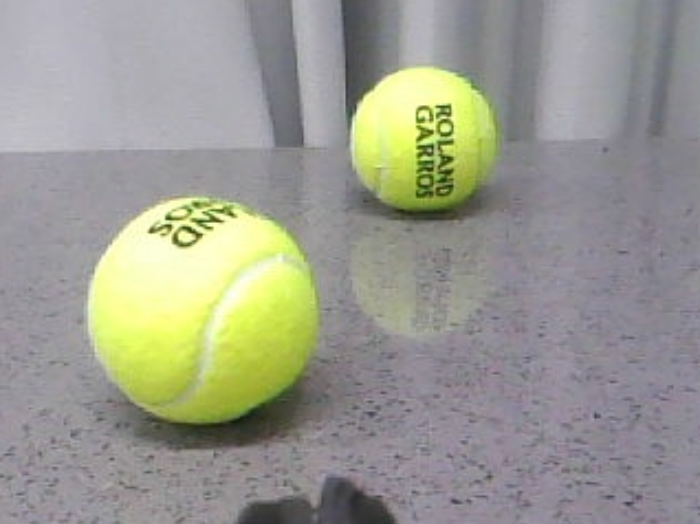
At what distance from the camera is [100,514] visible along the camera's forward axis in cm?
28.2

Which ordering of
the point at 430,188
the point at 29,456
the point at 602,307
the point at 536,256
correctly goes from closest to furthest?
the point at 29,456
the point at 602,307
the point at 536,256
the point at 430,188

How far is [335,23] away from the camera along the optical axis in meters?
0.629

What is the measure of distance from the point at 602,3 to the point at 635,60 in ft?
0.136

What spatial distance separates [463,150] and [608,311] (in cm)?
12.0

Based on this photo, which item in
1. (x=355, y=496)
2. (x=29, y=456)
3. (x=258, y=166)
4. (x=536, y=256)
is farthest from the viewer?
(x=258, y=166)

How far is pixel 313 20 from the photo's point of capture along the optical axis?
62.5 cm

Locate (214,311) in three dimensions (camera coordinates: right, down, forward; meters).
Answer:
(-0.037, 0.014, 0.294)

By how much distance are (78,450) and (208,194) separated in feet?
0.861

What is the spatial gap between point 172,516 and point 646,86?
0.459m

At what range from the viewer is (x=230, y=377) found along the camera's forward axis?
301mm

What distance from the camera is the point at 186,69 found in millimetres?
633

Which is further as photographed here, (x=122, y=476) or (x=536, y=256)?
(x=536, y=256)

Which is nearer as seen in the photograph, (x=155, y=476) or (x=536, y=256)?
(x=155, y=476)

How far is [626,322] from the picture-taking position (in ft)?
1.299

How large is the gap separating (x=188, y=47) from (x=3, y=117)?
0.395 feet

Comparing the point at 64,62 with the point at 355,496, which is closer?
the point at 355,496

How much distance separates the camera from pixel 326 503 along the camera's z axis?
12.0cm

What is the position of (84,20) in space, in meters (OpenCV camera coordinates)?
(-0.152, -0.138, 0.624)

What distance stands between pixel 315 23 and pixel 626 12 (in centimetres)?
17.5

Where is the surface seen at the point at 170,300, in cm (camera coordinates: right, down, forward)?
(-4.9, 1.1, 29.4)

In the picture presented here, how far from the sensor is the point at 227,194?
22.09 inches

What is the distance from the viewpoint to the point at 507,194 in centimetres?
54.9
